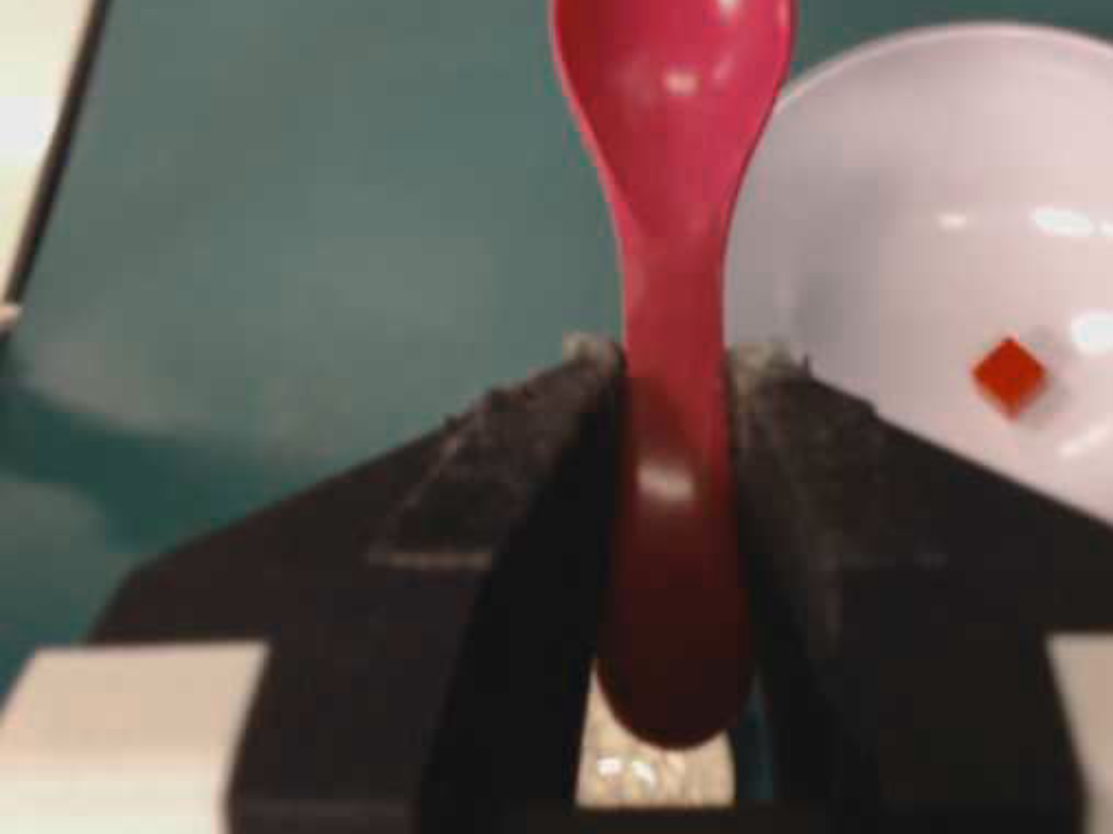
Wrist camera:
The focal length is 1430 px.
(1) Tell me the width of the red block at (1013, 376) in the real world. (Unit: inches) Digits only.
Solution: 0.7
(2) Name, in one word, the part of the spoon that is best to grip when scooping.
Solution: Handle
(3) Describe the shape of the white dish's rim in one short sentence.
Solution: The rim is round and curved.
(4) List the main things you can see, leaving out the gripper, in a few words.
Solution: pink spoon, white bowl, small red cube
